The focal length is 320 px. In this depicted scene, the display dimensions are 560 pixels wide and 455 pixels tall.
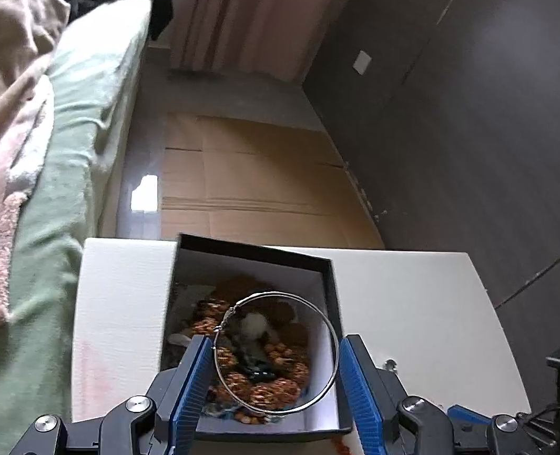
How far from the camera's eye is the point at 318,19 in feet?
4.139

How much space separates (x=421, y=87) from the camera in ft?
2.909

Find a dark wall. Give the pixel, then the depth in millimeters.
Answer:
(509,104), 606 millimeters

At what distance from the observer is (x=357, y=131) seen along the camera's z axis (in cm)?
119.7

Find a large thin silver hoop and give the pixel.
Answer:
[332, 330]

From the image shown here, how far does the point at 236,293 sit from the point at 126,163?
2.796 feet

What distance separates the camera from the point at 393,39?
3.237 ft

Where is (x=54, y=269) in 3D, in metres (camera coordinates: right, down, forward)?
(-0.180, 0.029, 0.212)

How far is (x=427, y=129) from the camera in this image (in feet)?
2.855

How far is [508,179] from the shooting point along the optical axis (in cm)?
62.7

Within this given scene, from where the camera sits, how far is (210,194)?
36.56 inches

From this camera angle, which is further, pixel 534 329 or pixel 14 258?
pixel 534 329

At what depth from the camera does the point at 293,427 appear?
0.613 ft

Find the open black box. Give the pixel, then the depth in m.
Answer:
(255,255), 0.209 m

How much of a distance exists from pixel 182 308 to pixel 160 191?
0.747 meters

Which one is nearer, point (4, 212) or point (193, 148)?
point (4, 212)

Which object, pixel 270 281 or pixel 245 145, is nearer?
pixel 270 281

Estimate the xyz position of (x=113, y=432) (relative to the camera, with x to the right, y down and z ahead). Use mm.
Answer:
(-39, 47, 57)

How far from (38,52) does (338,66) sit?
1.246m

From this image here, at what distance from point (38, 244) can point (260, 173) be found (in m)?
0.878
